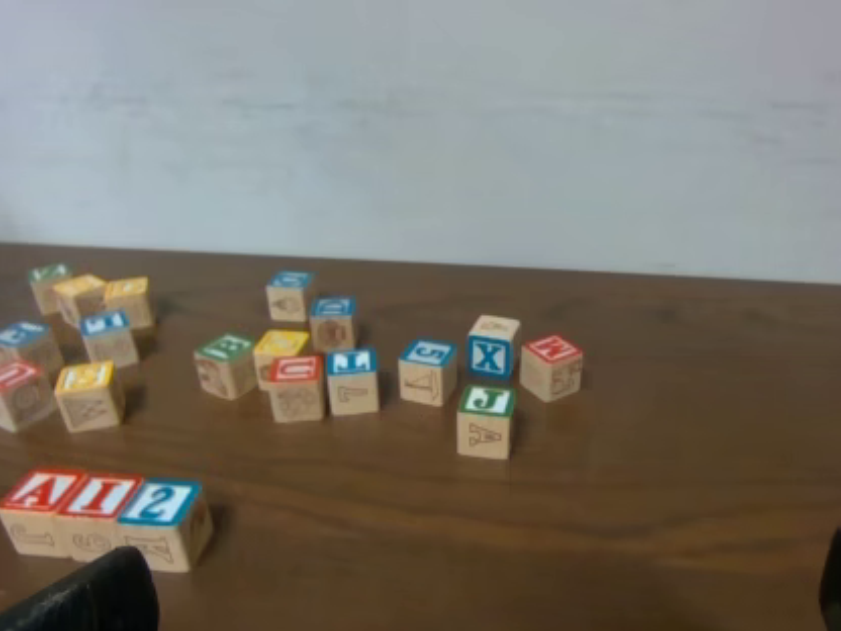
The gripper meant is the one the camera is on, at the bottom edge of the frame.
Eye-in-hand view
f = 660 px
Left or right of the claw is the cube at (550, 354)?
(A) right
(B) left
A
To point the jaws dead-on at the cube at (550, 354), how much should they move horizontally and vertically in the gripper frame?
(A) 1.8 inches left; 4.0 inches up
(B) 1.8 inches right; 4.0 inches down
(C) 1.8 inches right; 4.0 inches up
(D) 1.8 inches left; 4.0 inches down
B
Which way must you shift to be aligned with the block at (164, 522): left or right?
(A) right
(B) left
B
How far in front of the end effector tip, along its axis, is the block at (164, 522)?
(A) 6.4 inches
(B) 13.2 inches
A
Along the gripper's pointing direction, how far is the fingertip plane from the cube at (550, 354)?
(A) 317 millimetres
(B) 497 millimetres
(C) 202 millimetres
A
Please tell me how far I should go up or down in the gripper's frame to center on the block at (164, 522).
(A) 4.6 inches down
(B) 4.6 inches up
A
